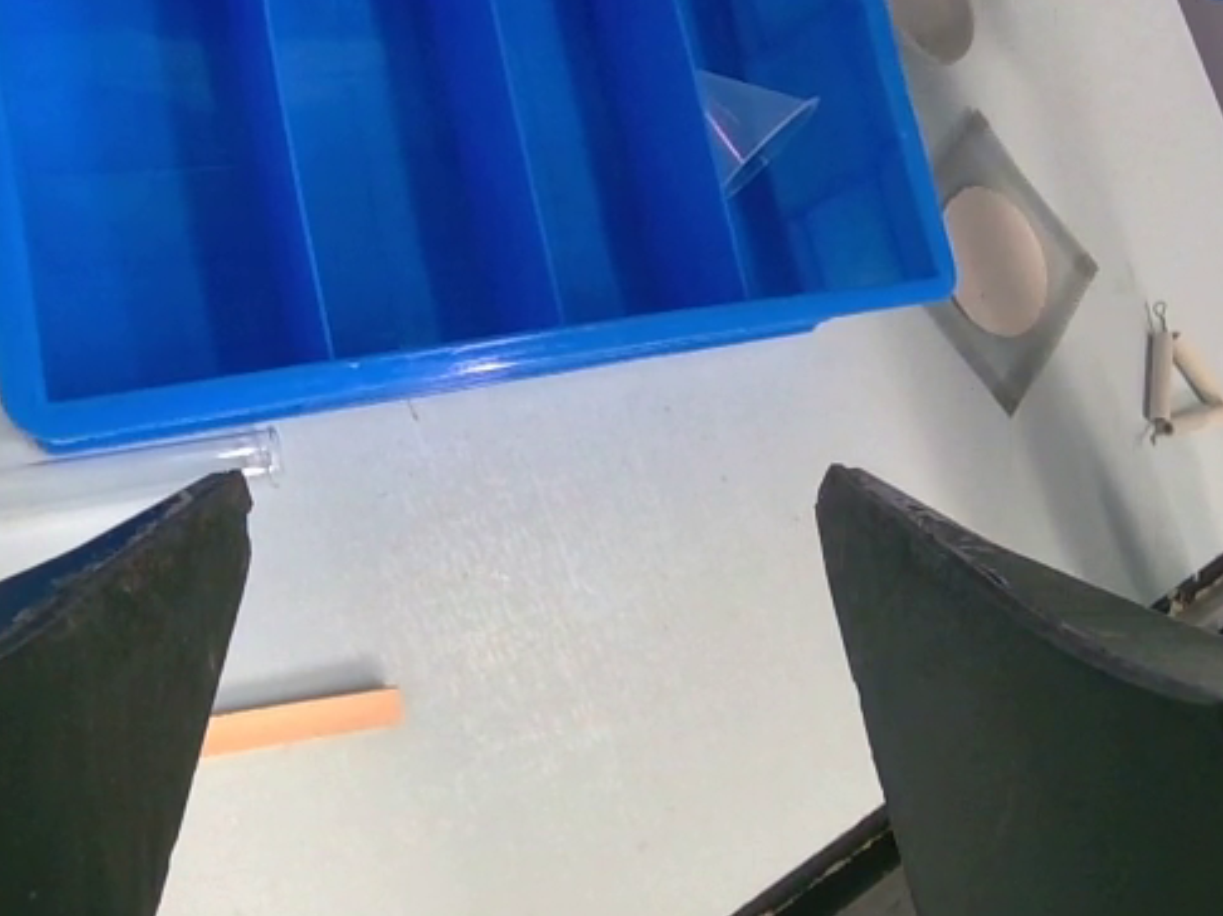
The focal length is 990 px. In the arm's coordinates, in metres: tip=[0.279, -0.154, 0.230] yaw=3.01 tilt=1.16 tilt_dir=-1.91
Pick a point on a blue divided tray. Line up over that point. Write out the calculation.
Blue divided tray: pixel (320, 94)
Where the gripper would land: (266, 537)
Gap right in the image ≈ 0.011 m
Gap up in the image ≈ 0.172 m
Image right, in the arm's axes = (cos(yaw), sin(yaw)) = (cos(3.01), sin(3.01)) = (-0.991, 0.131)
Image up, in the arm's axes = (-sin(yaw), cos(yaw)) = (-0.131, -0.991)
Move = gap right · image right + gap up · image up = 0.011 · (-0.991, 0.131) + 0.172 · (-0.131, -0.991) = (-0.033, -0.169) m
New position = tip + move = (0.279, -0.154) + (-0.033, -0.169) = (0.246, -0.323) m
Distance to move = √((-0.033)² + (-0.169)²) = 0.172 m
Lined up to begin with (within 0.02 m)? 0.172 ≥ 0.02, so no
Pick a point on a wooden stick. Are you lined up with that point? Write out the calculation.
Wooden stick: pixel (242, 731)
Where the gripper would land: (266, 537)
Gap right in the image ≈ -0.005 m
Gap up in the image ≈ -0.064 m
Image right, in the arm's axes = (cos(yaw), sin(yaw)) = (cos(3.01), sin(3.01)) = (-0.991, 0.131)
Image up, in the arm's axes = (-sin(yaw), cos(yaw)) = (-0.131, -0.991)
Move = gap right · image right + gap up · image up = -0.005 · (-0.991, 0.131) + (-0.064) · (-0.131, -0.991) = (0.013, 0.063) m
New position = tip + move = (0.279, -0.154) + (0.013, 0.063) = (0.292, -0.091) m
Distance to move = √(0.013² + 0.063²) = 0.064 m
Lined up (within 0.02 m)? 0.064 ≥ 0.02, so no
